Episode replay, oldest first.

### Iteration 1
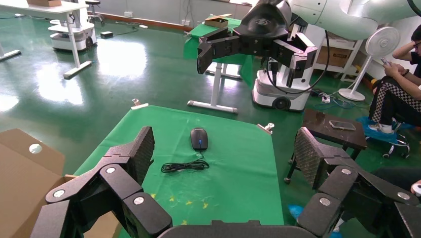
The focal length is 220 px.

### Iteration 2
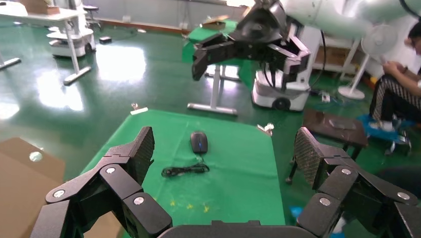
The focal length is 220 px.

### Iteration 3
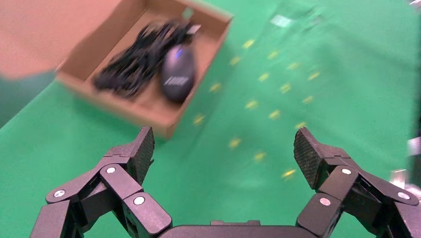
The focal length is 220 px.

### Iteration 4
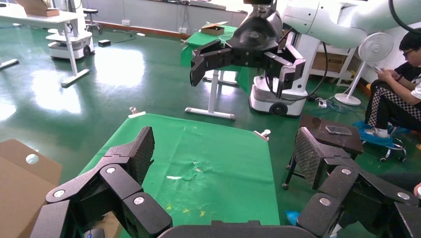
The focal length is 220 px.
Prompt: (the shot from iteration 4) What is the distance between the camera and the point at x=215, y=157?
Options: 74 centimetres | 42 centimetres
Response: 74 centimetres

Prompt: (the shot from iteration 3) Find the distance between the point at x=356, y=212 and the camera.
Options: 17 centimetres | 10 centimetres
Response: 10 centimetres

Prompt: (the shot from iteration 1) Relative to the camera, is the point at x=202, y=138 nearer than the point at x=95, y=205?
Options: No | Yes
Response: No

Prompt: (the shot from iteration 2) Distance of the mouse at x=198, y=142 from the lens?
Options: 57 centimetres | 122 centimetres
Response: 57 centimetres

